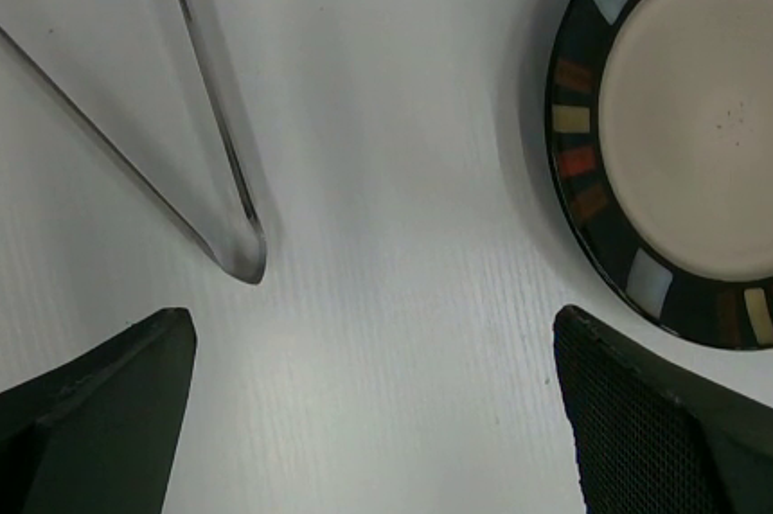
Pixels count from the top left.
How far left or right of the fingertips is the plate @ (739, 97)? Answer in cm. Digits only. Use signs: + is right. -> 18.5
How far must you still advance to be level with the plate @ (739, 97)? Answer in cm. Digits only. -> 19.7
